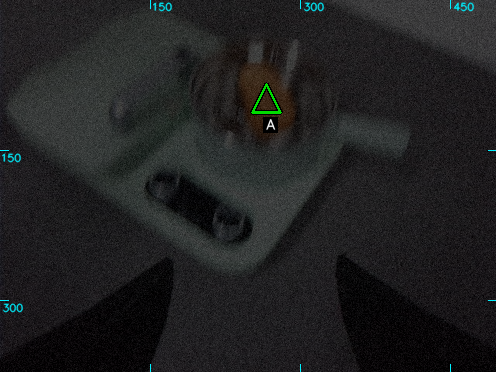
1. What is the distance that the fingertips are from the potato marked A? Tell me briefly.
roughly 271 millimeters
